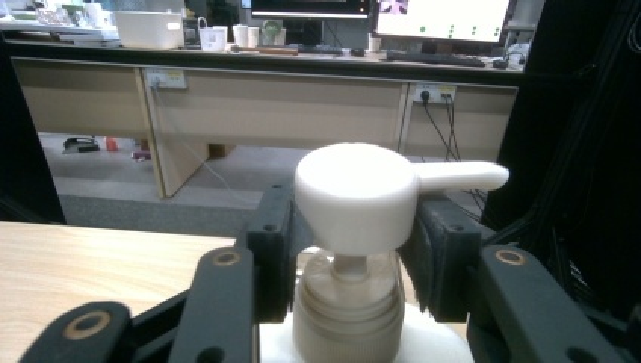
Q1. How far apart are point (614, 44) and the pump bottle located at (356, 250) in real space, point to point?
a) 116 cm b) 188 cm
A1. a)

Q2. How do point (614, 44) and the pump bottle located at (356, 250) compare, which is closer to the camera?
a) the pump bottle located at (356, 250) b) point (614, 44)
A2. a)

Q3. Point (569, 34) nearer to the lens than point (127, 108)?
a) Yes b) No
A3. a)

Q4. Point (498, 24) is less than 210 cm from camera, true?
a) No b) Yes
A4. b)

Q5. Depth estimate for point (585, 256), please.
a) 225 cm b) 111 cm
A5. b)

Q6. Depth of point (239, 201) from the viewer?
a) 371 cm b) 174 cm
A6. b)

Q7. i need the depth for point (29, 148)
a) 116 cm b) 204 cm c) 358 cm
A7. a)

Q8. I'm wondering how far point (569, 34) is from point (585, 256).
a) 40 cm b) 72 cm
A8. b)

